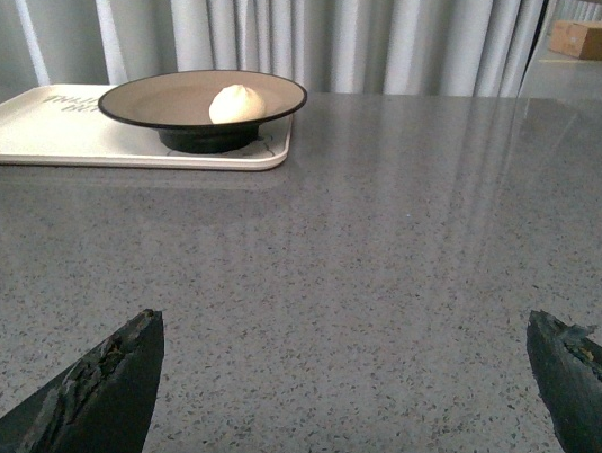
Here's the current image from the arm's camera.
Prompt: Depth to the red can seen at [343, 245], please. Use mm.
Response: I don't see a red can.

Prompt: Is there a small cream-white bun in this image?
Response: Yes.

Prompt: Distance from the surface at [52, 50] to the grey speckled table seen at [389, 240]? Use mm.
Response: 634 millimeters.

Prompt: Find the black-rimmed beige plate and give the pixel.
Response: [154, 99]

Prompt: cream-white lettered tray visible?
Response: Yes.

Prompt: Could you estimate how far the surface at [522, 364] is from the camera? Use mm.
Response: 239 millimeters.

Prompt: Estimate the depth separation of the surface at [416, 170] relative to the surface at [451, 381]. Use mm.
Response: 232 millimeters.

